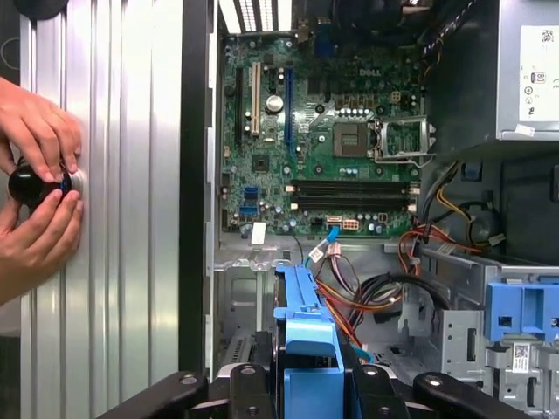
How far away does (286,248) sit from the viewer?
42.8 centimetres

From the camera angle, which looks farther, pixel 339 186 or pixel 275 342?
pixel 339 186

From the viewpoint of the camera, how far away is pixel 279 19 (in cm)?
38.3

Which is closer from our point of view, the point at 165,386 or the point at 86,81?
the point at 165,386

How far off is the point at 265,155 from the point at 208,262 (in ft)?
0.61

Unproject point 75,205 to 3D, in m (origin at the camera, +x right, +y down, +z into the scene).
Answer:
(-0.255, -0.011, 0.429)

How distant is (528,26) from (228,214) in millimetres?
342

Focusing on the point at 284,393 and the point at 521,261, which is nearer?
the point at 284,393

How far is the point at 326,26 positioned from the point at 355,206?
0.21 m

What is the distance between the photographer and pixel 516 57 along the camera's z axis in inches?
11.11

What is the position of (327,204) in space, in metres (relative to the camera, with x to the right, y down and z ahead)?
(0.058, -0.011, 0.422)

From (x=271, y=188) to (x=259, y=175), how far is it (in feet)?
0.07

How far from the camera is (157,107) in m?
0.44

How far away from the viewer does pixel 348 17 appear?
329 mm

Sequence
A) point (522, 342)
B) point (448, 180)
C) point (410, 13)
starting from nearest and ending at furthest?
point (522, 342)
point (410, 13)
point (448, 180)

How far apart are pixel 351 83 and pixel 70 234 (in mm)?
393

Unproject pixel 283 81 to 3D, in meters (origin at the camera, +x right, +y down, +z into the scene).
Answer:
(0.005, -0.163, 0.423)

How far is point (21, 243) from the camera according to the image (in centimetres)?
38.9

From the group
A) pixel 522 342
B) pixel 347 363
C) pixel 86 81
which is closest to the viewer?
pixel 347 363

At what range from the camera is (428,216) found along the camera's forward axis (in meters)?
0.42

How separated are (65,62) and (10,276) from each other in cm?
27.6

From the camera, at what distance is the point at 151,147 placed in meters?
0.45

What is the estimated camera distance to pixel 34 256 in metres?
0.40
